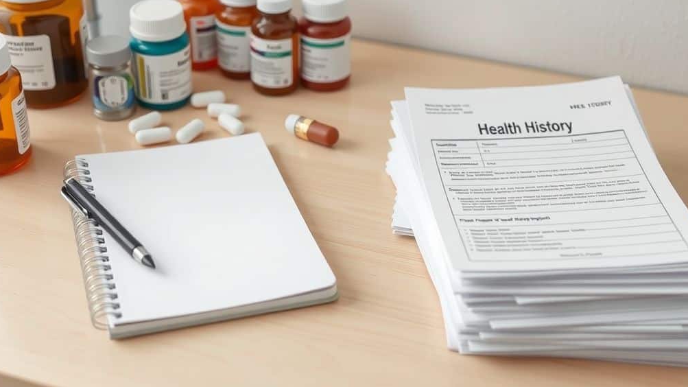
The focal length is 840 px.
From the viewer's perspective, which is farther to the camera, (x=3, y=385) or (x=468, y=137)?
(x=468, y=137)

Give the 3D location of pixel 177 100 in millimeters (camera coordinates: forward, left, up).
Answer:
(910, 181, 101)

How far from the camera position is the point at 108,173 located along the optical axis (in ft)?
2.59

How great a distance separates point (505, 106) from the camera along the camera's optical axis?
0.80m

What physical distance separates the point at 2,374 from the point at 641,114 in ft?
2.30

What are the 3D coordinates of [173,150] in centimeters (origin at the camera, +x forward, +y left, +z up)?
(83, 17, 4)

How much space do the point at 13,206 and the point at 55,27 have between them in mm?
206

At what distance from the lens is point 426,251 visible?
71 cm

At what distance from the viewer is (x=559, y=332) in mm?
622

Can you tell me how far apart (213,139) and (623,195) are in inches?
15.8

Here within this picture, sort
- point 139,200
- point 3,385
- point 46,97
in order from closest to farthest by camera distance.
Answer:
point 3,385, point 139,200, point 46,97

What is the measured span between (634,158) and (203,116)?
44 cm

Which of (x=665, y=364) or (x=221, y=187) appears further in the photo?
(x=221, y=187)

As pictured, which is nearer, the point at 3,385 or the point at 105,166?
the point at 3,385

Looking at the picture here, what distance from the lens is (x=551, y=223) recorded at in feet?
2.19

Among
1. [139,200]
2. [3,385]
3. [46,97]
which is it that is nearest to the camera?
[3,385]

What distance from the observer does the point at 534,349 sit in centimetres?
63

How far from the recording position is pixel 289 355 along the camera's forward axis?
2.05 feet

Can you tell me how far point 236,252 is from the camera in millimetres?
701

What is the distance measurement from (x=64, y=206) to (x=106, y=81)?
17 cm

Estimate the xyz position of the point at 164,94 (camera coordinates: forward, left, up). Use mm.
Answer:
(899, 193, 107)

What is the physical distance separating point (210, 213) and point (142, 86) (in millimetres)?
224

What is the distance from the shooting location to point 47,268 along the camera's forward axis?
69 cm
